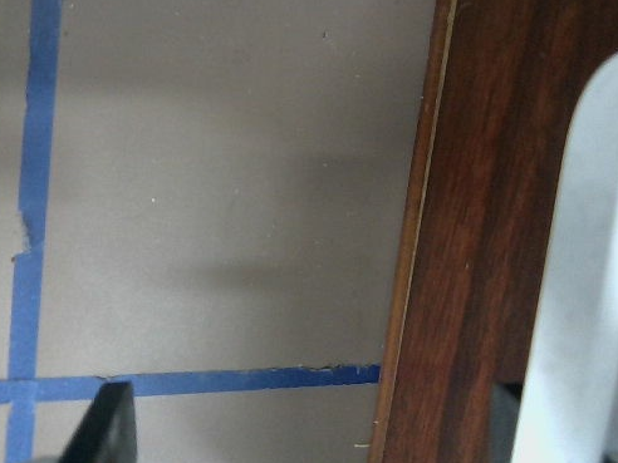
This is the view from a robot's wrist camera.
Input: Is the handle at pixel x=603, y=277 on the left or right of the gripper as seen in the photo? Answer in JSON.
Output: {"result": "right"}
